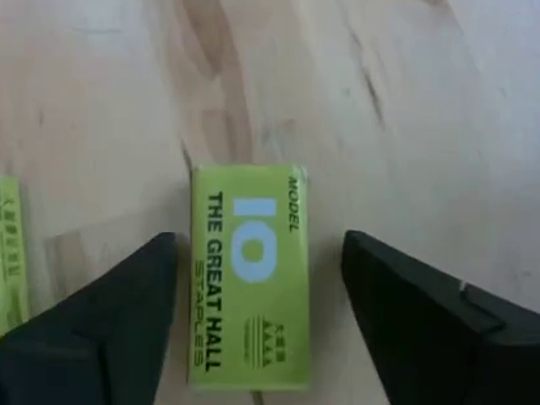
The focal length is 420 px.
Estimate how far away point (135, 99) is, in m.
0.121
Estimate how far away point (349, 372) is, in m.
0.106
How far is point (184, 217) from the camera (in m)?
0.114
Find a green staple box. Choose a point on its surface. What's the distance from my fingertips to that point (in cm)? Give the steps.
Where the fingertips would meet: at (270, 256), depth ~ 10.9 cm
Green staple box: at (250, 258), depth ~ 9.7 cm
Ahead = object depth - fingertip depth = 9.7 - 10.9 = -1.2 cm
Right of the fingertips ~ -0.6 cm
Down from the fingertips ~ -0.2 cm
Distance = sqrt(ahead**2 + right**2 + down**2) = sqrt((-1.2)**2 + (-0.6)**2 + (-0.2)**2) = 1.4 cm
